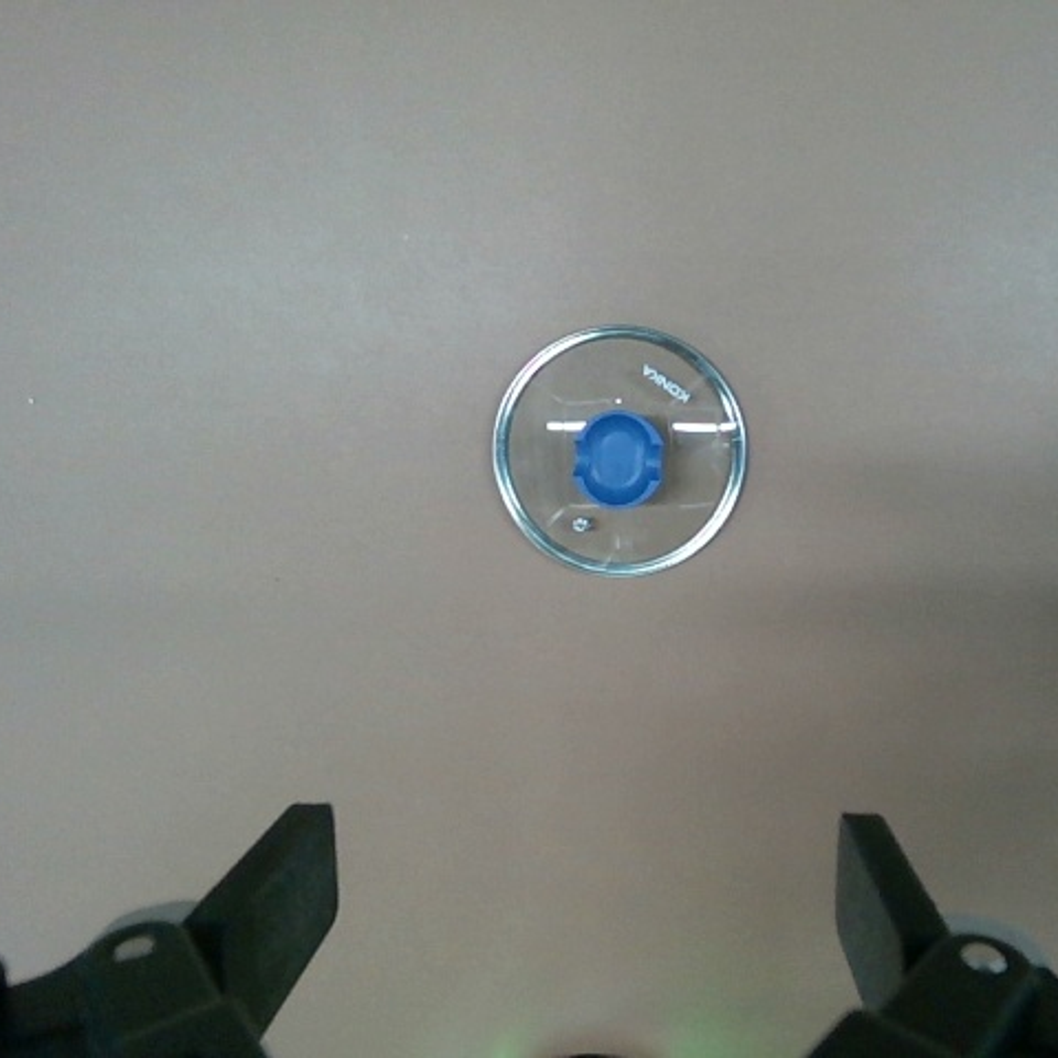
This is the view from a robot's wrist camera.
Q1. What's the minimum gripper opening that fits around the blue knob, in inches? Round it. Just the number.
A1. 2

